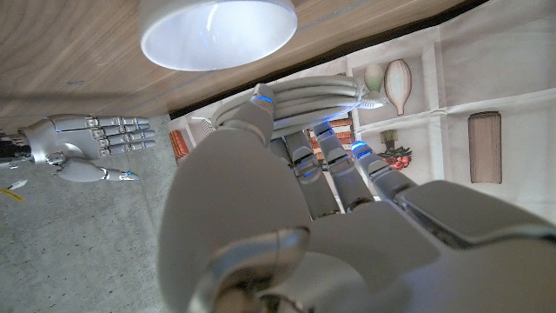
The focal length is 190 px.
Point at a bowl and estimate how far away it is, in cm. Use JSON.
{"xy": [217, 31], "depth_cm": 20.9}
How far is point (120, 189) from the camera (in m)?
0.79
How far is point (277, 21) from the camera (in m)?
0.19
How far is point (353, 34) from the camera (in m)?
0.45
